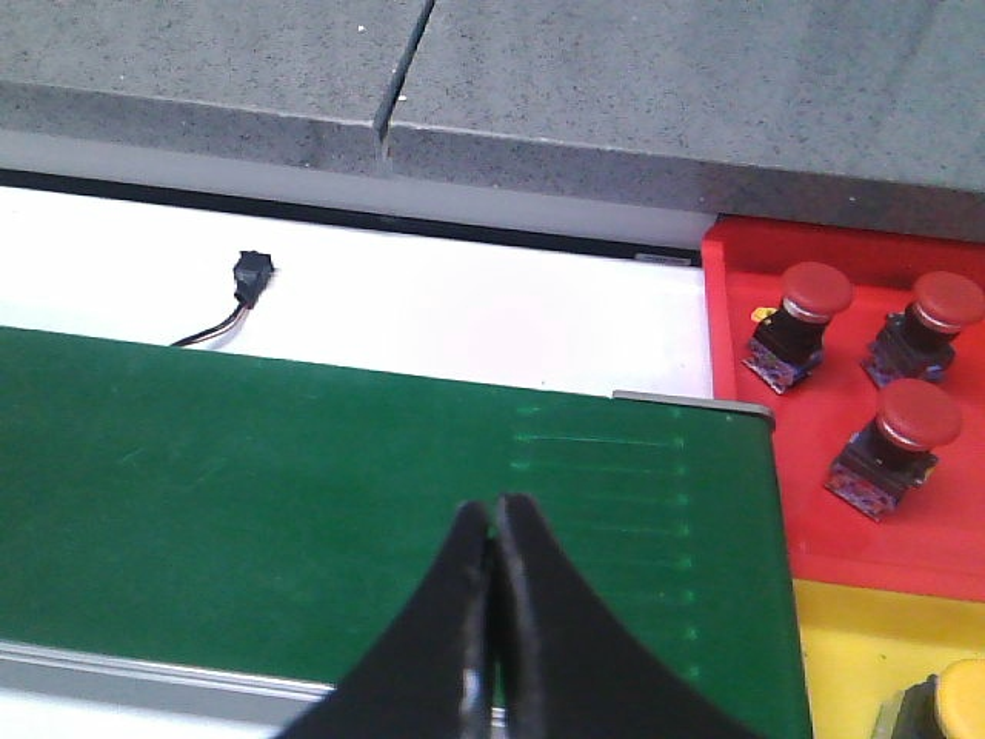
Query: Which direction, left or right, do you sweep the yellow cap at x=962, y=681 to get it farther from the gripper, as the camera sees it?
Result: right
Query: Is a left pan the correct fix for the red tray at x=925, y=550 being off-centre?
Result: no
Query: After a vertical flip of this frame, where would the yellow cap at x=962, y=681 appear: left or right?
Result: right
